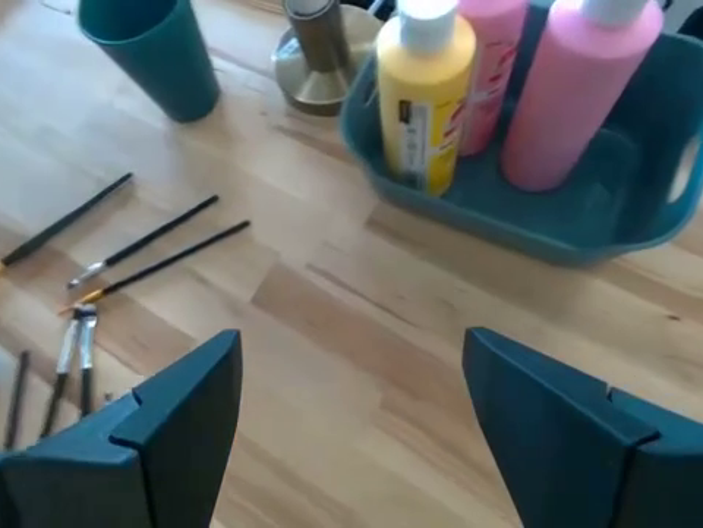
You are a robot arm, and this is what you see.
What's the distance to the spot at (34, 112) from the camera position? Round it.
43 cm
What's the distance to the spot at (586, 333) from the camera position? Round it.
32 cm
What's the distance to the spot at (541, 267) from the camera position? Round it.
34 cm
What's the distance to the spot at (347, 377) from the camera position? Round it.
32 cm
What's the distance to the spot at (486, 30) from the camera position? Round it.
25 cm
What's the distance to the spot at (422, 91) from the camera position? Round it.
24 cm
